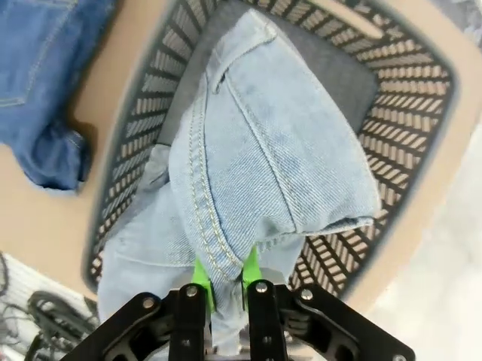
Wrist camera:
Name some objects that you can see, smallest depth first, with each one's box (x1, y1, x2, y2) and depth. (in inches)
dark blue jeans: [0, 0, 116, 191], 7.5 in
gray plastic basket: [82, 0, 454, 297], 8.6 in
black cable: [28, 291, 95, 358], 20.5 in

